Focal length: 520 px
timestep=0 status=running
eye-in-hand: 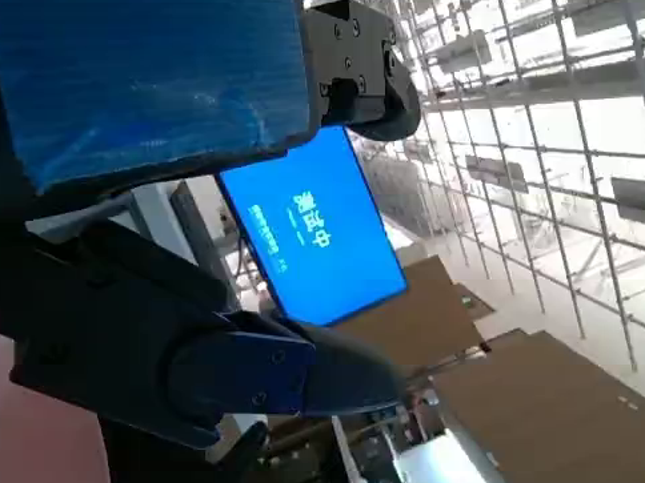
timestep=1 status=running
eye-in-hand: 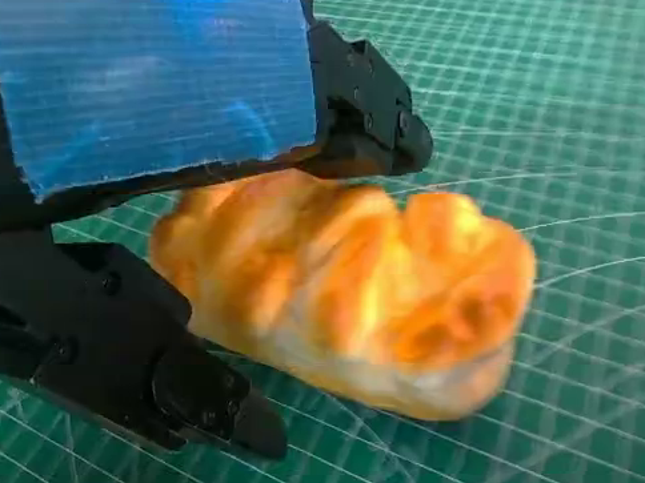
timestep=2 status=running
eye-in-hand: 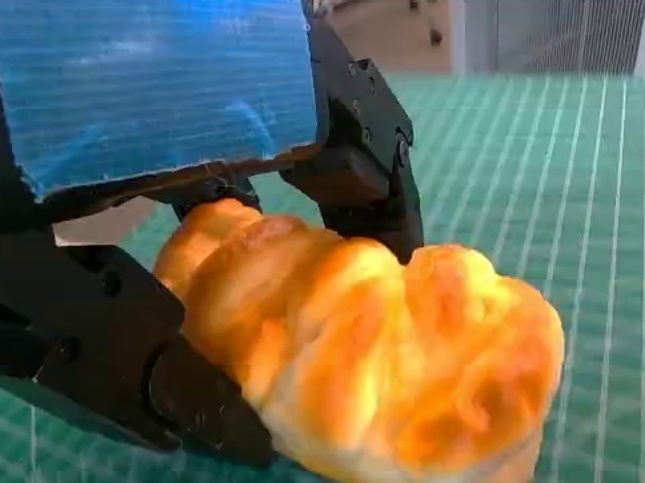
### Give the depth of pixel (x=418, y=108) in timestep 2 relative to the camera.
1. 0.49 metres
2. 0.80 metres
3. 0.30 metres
3. 0.30 metres

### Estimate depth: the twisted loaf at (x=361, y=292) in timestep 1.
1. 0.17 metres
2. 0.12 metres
2. 0.12 metres

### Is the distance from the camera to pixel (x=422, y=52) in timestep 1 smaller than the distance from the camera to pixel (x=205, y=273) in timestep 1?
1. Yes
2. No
2. No

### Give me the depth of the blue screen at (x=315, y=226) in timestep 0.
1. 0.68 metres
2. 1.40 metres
2. 1.40 metres

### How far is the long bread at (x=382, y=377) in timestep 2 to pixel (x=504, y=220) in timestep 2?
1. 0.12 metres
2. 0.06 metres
1. 0.12 metres

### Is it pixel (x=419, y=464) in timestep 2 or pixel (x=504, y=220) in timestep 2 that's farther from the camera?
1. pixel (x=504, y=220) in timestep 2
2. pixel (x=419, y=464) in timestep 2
1. pixel (x=504, y=220) in timestep 2

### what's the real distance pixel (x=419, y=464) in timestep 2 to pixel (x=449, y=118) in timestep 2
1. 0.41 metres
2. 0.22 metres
2. 0.22 metres

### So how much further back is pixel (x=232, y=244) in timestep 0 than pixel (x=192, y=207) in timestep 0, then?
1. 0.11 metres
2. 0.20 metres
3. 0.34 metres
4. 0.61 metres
2. 0.20 metres

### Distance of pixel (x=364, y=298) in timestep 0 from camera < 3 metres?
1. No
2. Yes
2. Yes

